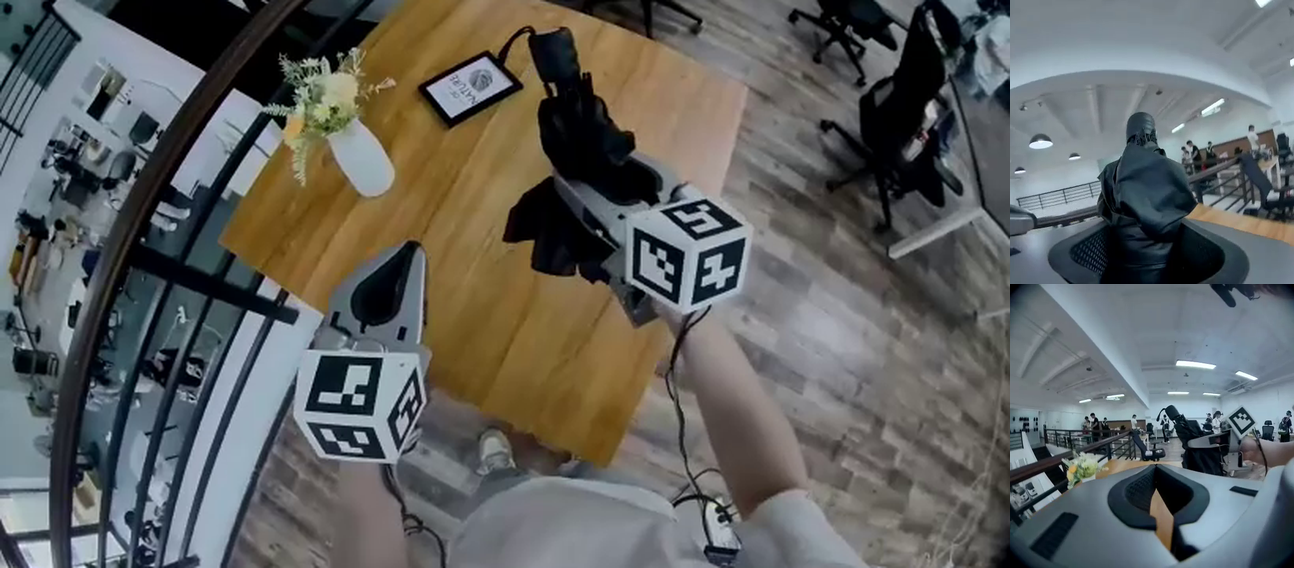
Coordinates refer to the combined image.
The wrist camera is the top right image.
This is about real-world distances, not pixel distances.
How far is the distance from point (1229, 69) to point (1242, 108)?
12.221ft

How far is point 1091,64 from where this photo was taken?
1.014 metres

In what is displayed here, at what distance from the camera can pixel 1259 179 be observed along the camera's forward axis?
125.0 centimetres

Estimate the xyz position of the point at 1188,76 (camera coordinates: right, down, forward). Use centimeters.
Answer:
(48.7, -89.6, 150.2)

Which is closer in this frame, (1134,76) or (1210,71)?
(1134,76)

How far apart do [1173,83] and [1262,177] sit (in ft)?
5.949

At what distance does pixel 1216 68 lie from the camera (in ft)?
6.428

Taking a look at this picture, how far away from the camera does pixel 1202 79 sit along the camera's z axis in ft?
5.350

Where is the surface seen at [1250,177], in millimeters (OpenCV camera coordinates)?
(1345, 434, 1291)

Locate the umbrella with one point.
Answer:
(1140, 193)

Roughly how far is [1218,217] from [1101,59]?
5.732 ft

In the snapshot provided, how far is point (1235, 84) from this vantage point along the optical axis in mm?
2157

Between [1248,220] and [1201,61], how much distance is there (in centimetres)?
227.0

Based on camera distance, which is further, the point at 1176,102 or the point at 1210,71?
the point at 1176,102

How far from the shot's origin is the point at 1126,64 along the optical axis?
45.65 inches

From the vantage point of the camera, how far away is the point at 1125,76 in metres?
1.212

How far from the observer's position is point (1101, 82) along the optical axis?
1174 mm

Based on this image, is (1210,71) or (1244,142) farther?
(1244,142)
